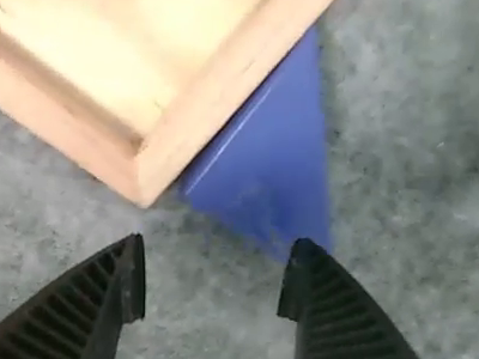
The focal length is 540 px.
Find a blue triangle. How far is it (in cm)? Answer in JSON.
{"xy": [260, 177], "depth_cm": 12.6}
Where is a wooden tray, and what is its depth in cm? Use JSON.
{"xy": [127, 81], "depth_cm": 12.2}
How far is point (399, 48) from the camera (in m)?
0.126
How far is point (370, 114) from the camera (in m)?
0.131
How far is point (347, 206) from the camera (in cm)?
13.9
